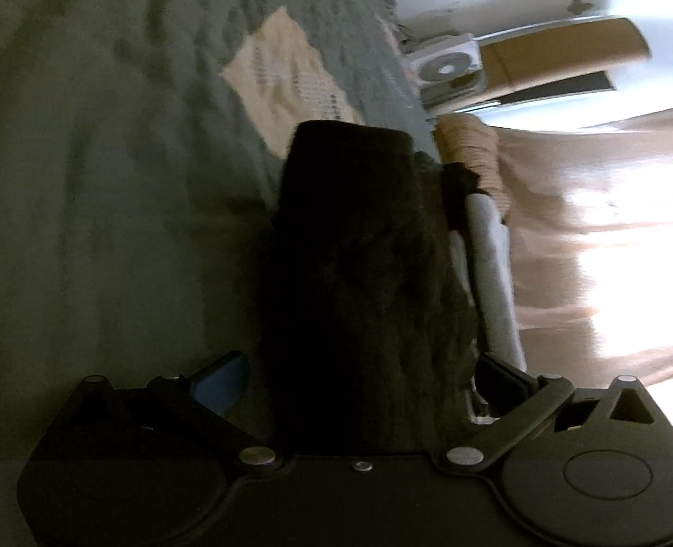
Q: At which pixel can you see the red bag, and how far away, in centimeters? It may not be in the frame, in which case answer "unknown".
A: unknown
